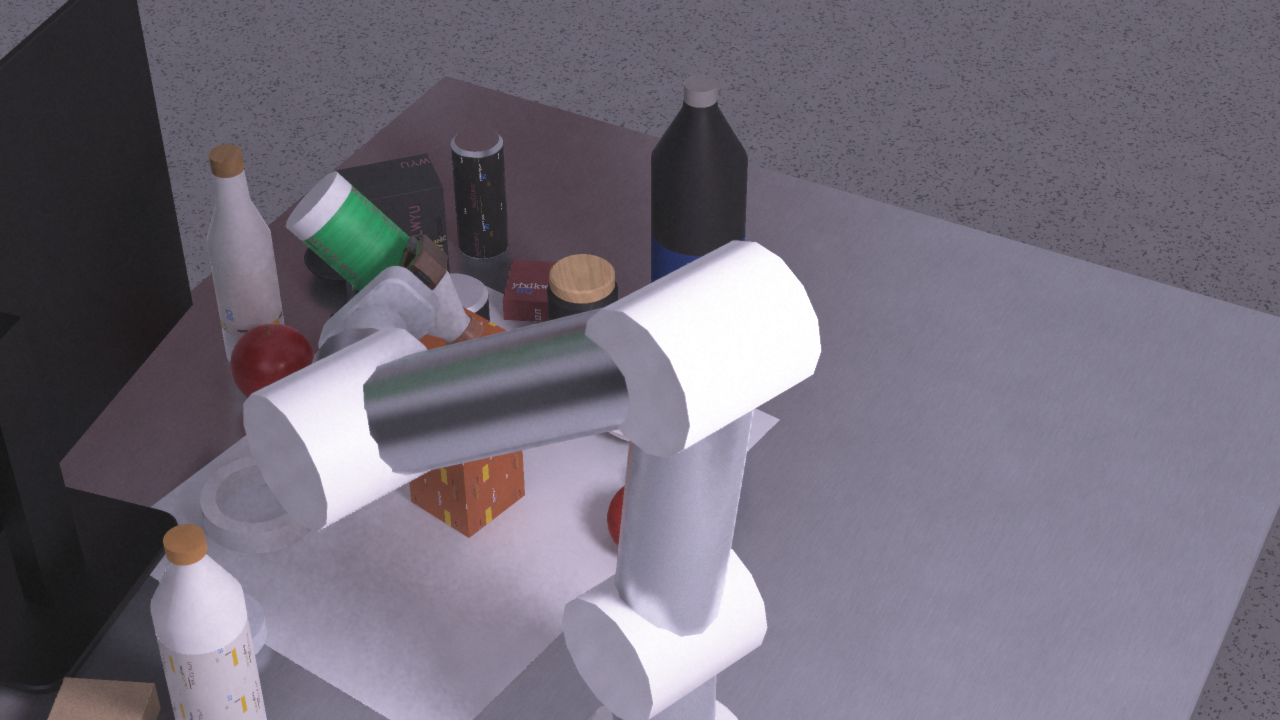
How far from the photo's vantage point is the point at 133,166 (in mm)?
1702

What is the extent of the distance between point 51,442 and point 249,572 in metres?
0.208

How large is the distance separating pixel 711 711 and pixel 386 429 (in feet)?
1.176

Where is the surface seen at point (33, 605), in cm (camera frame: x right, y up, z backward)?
(-51.1, -20.7, -166.8)

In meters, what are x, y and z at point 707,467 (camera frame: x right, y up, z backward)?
(0.043, -0.068, -1.257)

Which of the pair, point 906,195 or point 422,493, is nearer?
point 422,493

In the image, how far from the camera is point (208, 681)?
4.877 ft

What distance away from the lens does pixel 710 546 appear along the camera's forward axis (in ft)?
4.326

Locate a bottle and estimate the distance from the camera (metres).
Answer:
(204, 634), 1.456 metres

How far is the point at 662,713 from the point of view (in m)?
1.433

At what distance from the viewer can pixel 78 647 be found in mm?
1631

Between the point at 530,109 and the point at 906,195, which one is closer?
the point at 530,109

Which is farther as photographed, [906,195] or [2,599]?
[906,195]

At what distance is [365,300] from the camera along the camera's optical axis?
143.2 centimetres

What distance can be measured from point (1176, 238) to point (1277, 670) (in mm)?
995

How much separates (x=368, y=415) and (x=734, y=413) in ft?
0.802

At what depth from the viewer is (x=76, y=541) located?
5.527ft

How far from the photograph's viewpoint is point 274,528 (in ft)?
5.641
